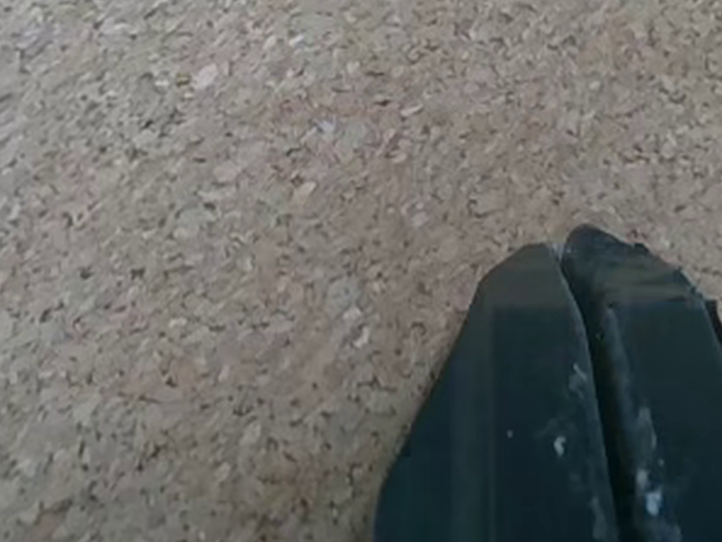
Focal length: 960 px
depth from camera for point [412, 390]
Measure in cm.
9.8
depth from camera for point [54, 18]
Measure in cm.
12.6
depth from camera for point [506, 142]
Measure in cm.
11.2
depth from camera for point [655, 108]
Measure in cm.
11.3
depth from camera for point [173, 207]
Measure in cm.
11.1
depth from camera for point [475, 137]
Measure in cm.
11.3
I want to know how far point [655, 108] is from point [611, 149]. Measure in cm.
0.9
